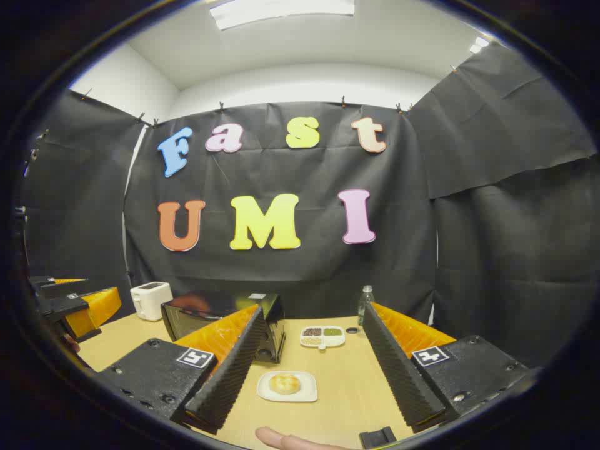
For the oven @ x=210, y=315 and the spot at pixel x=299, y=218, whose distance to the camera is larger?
The spot at pixel x=299, y=218.
